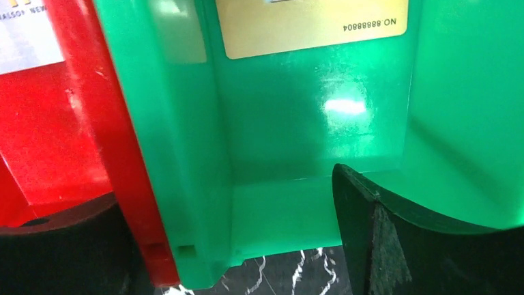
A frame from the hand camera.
Question: Viewed in portrait after a clockwise quarter-turn, does the pale VIP card @ x=13, y=26 lie toward the top or bottom? Answer in JSON.
Answer: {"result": "top"}

Question: If the gold card @ x=312, y=13 and the pale VIP card @ x=13, y=26 got mixed up and traded places, where would the gold card @ x=312, y=13 sit relative to the pale VIP card @ x=13, y=26 afterward, left or right? Answer in JSON.
Answer: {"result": "left"}

